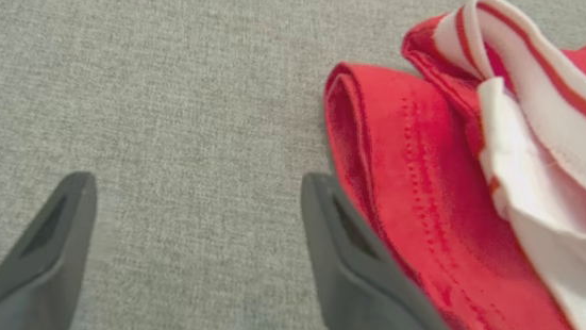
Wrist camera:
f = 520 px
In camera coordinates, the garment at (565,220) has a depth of 6 inches.
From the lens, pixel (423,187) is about 6 inches away.
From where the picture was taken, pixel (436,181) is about 6 inches away.
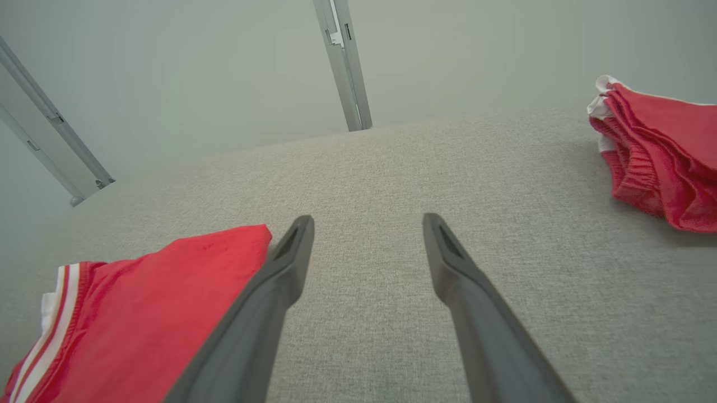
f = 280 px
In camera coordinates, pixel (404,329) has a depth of 7 inches.
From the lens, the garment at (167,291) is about 8 inches away.
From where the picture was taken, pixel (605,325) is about 6 inches away.
